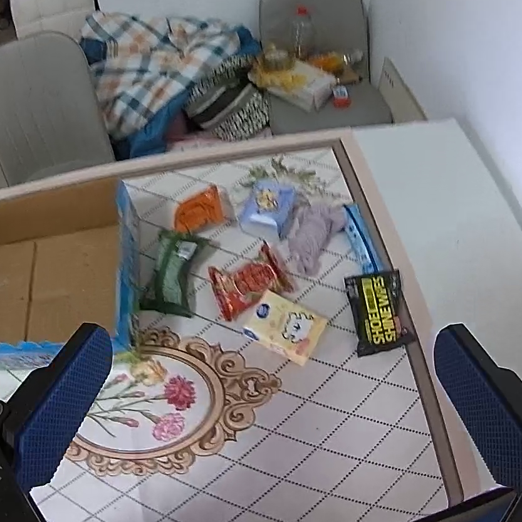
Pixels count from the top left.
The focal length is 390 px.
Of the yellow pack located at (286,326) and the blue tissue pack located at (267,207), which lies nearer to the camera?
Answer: the yellow pack
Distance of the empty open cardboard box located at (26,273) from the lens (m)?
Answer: approx. 0.573 metres
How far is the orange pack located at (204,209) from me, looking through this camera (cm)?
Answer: approx. 60.0 centimetres
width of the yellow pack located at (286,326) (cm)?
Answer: approx. 9.8 centimetres
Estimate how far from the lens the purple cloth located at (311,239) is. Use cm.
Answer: approx. 58.7 centimetres
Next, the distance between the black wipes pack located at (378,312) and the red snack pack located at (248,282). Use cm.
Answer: approx. 19.1 centimetres
